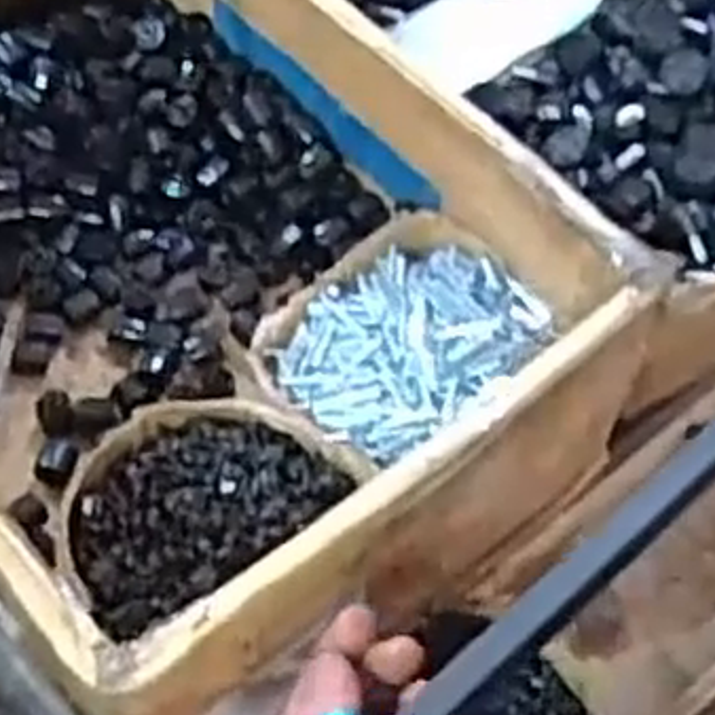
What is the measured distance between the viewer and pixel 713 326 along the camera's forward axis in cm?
83.9

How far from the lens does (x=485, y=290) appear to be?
835 millimetres

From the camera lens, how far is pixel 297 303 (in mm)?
837

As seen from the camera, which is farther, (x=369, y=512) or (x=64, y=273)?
(x=64, y=273)

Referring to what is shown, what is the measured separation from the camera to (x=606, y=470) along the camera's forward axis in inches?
34.41

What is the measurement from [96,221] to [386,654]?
1.248 ft

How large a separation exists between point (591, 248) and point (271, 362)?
0.189m

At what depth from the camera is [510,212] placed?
31.36 inches

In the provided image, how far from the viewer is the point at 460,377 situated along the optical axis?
80.0 cm

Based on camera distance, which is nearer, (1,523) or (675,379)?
(1,523)

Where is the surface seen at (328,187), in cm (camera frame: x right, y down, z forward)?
(-1.8, -10.6, 92.1)

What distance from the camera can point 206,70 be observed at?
957 mm

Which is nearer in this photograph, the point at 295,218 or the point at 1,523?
the point at 1,523

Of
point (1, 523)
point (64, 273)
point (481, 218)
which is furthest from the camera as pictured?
point (64, 273)

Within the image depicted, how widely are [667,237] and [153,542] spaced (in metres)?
0.327

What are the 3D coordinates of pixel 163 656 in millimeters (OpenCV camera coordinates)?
(-79, 122, 622)

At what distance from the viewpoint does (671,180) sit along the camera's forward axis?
862 millimetres

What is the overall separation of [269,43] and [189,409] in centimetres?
26.2

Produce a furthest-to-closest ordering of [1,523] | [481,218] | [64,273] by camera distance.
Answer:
1. [64,273]
2. [481,218]
3. [1,523]

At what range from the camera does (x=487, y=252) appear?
848mm

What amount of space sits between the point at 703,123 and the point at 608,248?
18.8 centimetres

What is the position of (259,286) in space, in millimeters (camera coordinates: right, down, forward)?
(-61, -44, 921)

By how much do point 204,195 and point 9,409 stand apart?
7.07 inches
